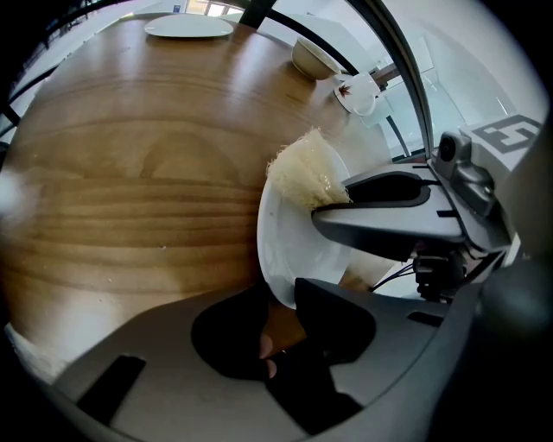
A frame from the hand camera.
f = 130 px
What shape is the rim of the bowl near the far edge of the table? Round
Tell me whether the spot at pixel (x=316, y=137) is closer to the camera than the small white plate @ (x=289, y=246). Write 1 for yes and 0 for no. 1
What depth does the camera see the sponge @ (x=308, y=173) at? 9.1 cm from the camera.
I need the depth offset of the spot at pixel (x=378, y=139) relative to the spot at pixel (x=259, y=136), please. 26.1 cm more distance.
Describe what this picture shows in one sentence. Two grippers are at work over a wooden table, one holding a pale, fibrous pad against a white plate, with another white dish, a bowl and a cup farther back.
